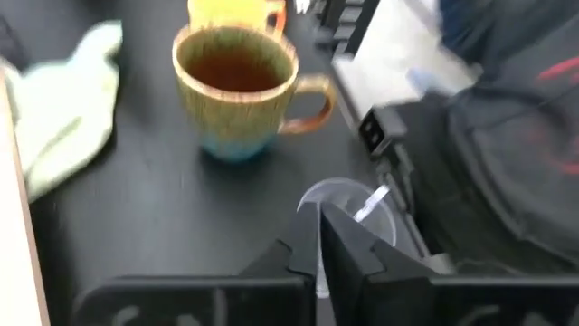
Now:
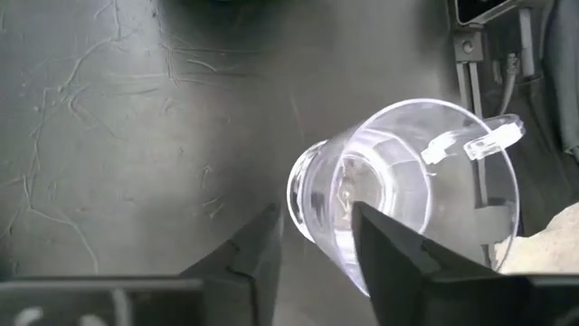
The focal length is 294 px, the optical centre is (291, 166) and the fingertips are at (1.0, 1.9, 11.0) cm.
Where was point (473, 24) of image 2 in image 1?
[376, 153]
